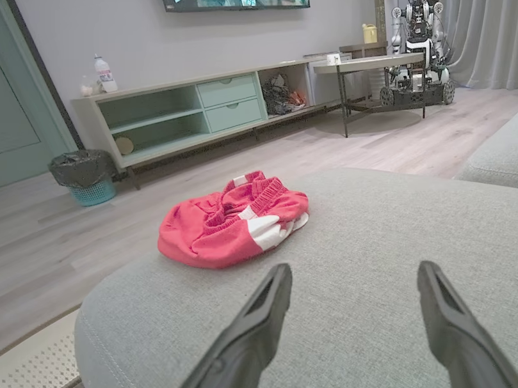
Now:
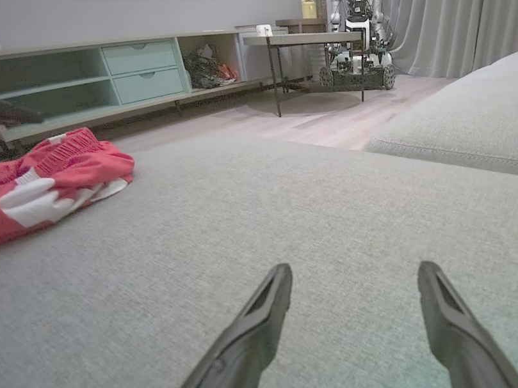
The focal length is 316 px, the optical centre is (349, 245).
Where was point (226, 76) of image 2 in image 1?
[296, 102]
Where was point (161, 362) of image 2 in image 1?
[423, 341]
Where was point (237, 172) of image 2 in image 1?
[389, 206]
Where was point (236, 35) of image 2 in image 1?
[306, 64]
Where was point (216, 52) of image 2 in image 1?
[287, 80]
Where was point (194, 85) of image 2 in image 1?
[269, 112]
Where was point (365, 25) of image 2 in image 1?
[426, 44]
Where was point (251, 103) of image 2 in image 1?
[318, 125]
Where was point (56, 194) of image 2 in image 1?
[279, 226]
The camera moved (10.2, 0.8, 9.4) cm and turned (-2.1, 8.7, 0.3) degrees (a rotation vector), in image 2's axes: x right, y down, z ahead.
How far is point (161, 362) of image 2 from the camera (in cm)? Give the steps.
In image 1: (423, 341)
Lens distortion: small
With the camera's turn undone = (423, 341) rotated by (2.1, -8.7, -0.3) degrees = (374, 326)
Parallax in x = 374 - 161 = 213 px
Pixels from centre = 374 - 349 = 25 px
Depth = (focal length * move right - pixels from centre * move ahead) / parallax = (316 * 10.2 - 25 * 9.4) / 213 = (3223.2 - 235) / 213 = 2988.2 / 213 = 14.0 cm
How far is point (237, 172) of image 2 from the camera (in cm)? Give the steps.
In image 1: (389, 206)
Lens distortion: small
With the camera's turn undone = (389, 206) rotated by (2.1, -8.7, -0.3) degrees = (341, 194)
Parallax in x = 341 - 237 = 104 px
Pixels from centre = 341 - 349 = -8 px
Depth = (focal length * move right - pixels from centre * move ahead) / parallax = (316 * 10.2 - (-8) * 9.4) / 104 = (3223.2 - (-75.2)) / 104 = 3298.4 / 104 = 31.7 cm
